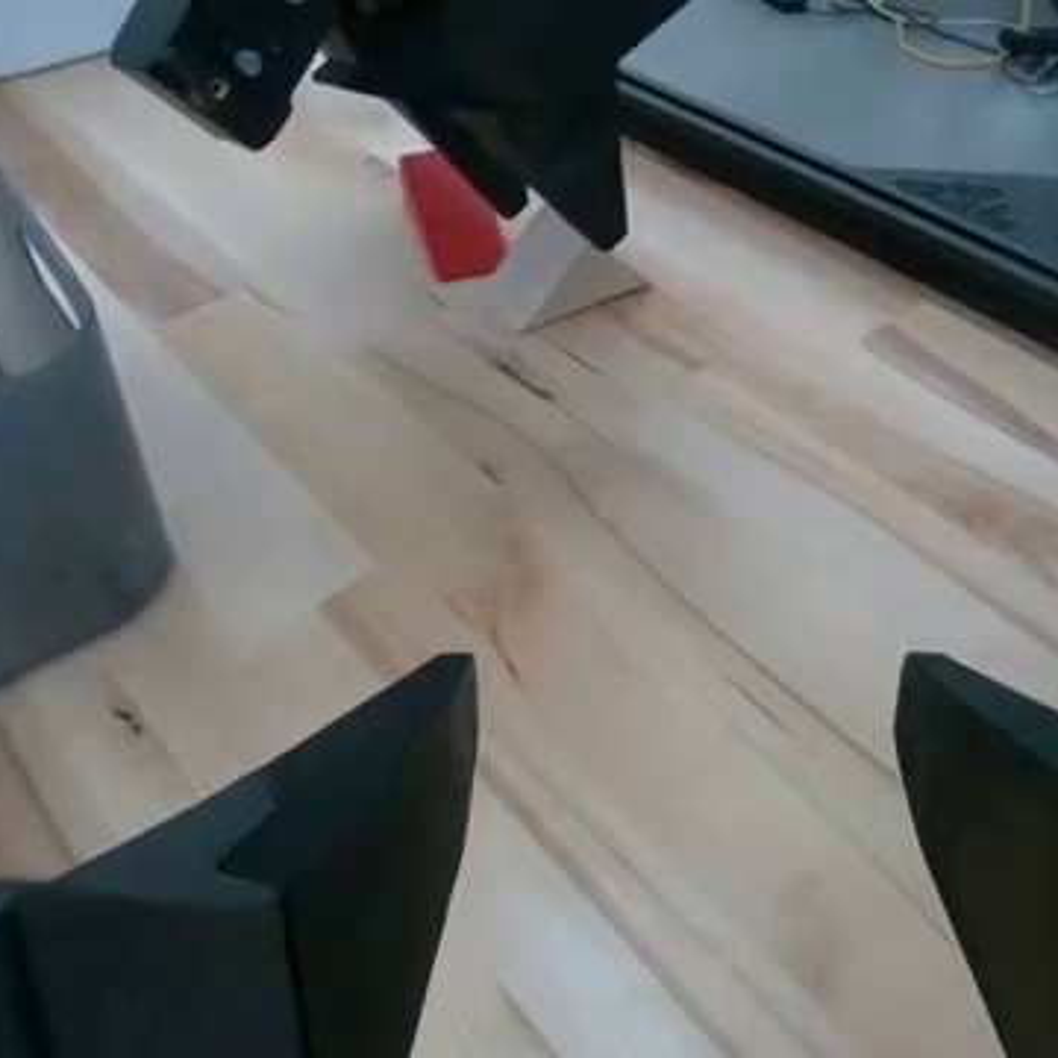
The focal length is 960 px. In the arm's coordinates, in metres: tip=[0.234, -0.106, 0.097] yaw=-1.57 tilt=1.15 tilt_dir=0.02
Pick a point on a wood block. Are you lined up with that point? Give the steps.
Wood block: pixel (568, 283)
Where the gripper would land, going straight down: (678, 1023)
Gap right in the picture ≈ -0.028 m
Gap up in the picture ≈ 0.253 m
Picture right, in the arm's axes = (cos(yaw), sin(yaw)) = (cos(-1.57), sin(-1.57)) = (0.001, -1.000)
Picture up, in the arm's axes = (-sin(yaw), cos(yaw)) = (1.000, 0.001)
Move = gap right * picture right + gap up * picture up = -0.028 * (0.001, -1.000) + 0.253 * (1.000, 0.001) = (0.253, 0.028) m
Goal = tip + move = (0.234, -0.106) + (0.253, 0.028) = (0.487, -0.078) m
Length of the move = sqrt(0.253^2 + 0.028^2) = 0.255 m
Lined up (within 0.02 m)? 0.255 >= 0.02, so no
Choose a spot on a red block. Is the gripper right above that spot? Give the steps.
Red block: pixel (448, 216)
Where the gripper would land, going straight down: (678, 1023)
Gap right in the picture ≈ -0.075 m
Gap up in the picture ≈ 0.284 m
Picture right, in the arm's axes = (cos(yaw), sin(yaw)) = (cos(-1.57), sin(-1.57)) = (0.001, -1.000)
Picture up, in the arm's axes = (-sin(yaw), cos(yaw)) = (1.000, 0.001)
Move = gap right * picture right + gap up * picture up = -0.075 * (0.001, -1.000) + 0.284 * (1.000, 0.001) = (0.284, 0.075) m
Goal = tip + move = (0.234, -0.106) + (0.284, 0.075) = (0.518, -0.031) m
Length of the move = sqrt(0.284^2 + 0.075^2) = 0.294 m
Lined up (within 0.02 m)? 0.294 >= 0.02, so no
